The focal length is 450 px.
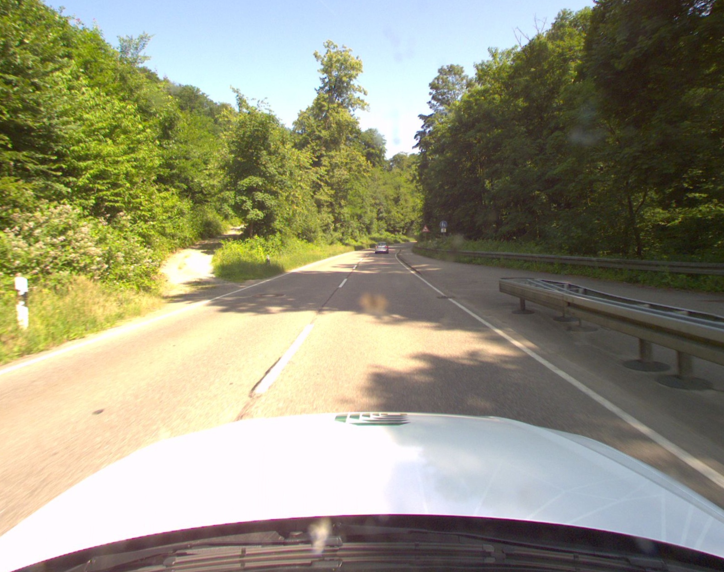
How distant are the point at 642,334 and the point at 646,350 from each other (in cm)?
66

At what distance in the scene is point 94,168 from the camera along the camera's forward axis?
14.6 metres

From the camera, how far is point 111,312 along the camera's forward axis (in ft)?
33.5

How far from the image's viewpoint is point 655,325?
4.68m

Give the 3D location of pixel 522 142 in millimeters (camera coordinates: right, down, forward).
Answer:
(9214, -8132, 24808)

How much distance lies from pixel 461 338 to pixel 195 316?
5882mm

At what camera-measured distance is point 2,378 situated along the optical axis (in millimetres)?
5388

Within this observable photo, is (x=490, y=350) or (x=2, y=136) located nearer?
(x=490, y=350)

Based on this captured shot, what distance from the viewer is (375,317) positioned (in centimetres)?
959

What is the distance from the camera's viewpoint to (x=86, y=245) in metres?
11.6

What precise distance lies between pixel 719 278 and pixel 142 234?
19552 millimetres

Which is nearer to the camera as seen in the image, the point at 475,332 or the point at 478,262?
the point at 475,332

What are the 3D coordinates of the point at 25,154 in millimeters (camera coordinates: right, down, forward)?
(-9798, -3780, 12765)

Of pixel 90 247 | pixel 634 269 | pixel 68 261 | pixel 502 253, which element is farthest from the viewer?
pixel 502 253

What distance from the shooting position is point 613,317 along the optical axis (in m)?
5.60

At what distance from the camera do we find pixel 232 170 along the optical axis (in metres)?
28.0

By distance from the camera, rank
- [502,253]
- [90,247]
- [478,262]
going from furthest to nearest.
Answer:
[478,262] > [502,253] > [90,247]

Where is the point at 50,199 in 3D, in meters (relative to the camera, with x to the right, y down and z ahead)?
(-9.66, -2.68, 13.70)

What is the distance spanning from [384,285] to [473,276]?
186 inches

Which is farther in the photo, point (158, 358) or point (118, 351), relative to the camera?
point (118, 351)

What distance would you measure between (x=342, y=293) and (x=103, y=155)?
371 inches

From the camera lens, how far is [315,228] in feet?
182

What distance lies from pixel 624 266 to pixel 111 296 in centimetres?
1614
